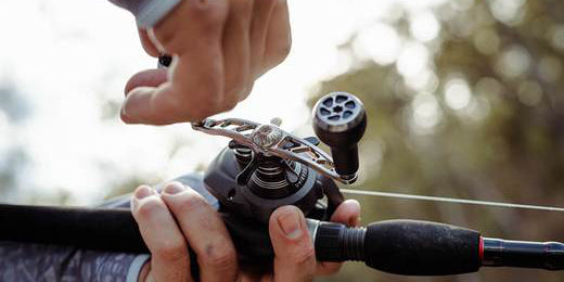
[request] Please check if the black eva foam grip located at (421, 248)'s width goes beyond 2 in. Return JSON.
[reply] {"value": false}
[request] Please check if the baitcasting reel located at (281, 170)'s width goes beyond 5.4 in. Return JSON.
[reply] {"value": false}
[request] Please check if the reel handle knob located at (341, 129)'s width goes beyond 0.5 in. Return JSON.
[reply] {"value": true}
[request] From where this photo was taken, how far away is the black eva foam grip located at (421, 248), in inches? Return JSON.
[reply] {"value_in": 22}
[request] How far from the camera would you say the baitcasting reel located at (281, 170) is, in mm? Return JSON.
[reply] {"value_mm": 588}
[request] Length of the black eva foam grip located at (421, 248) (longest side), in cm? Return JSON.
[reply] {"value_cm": 6}
